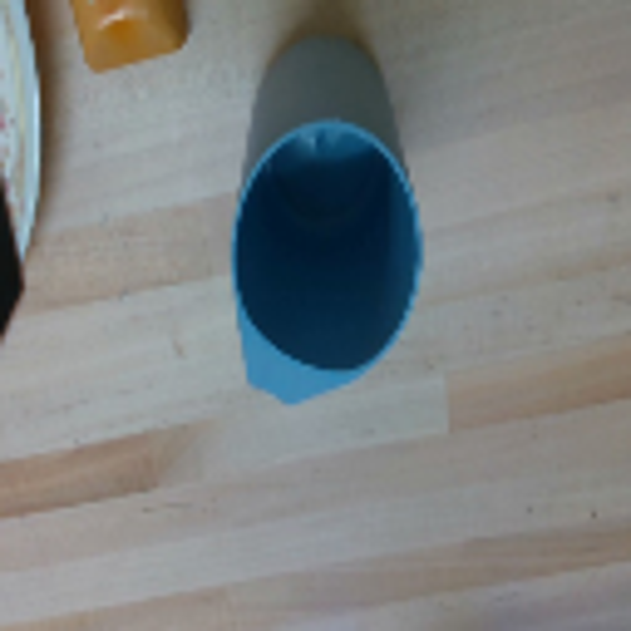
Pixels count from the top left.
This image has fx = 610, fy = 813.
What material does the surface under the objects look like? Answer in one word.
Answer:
Wood
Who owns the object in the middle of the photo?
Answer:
Can't tell from the photo.
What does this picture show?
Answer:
A blue cup seen from above on a light surface made of strips, with part of an orange object at the top left and the edge of a pale, plate-like object on the left.
Please report the distance between the lens and the cup seen at <322, 248>.
Answer:
Around 13.5 in.
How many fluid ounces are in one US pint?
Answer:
There are 16 US fluid ounces in one US pint.
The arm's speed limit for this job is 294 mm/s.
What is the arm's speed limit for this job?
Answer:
The arm's speed limit is 294 mm/s.
What depth would a depth sensor at the camera report for pixel <288, 377>?
Answer:
Around 10.9 in.
